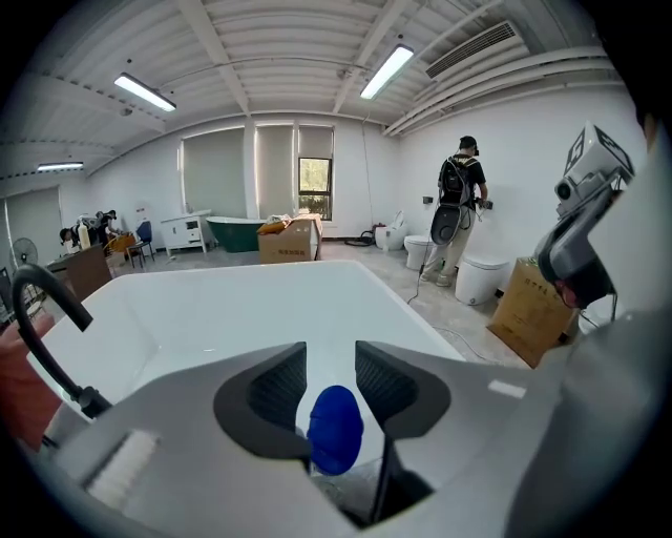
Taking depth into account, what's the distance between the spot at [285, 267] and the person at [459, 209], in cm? roughly 170.5 centimeters
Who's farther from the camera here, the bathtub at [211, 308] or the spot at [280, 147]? the spot at [280, 147]
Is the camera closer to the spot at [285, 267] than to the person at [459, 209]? yes
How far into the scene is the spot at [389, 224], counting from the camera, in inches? roughly 150.4 inches
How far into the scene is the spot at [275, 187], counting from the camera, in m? roughly 3.110 meters
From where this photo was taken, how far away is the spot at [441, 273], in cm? roughly 179.7 centimeters
